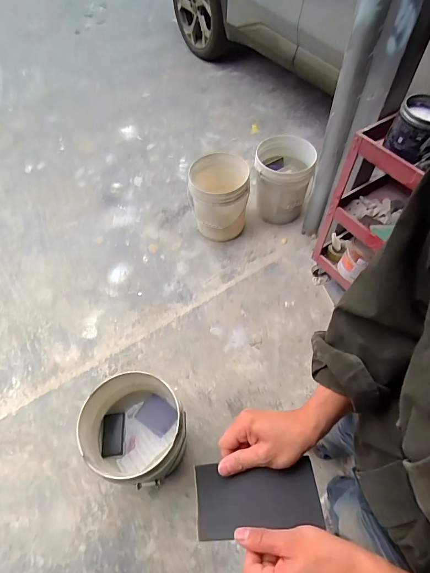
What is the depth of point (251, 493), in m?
0.388
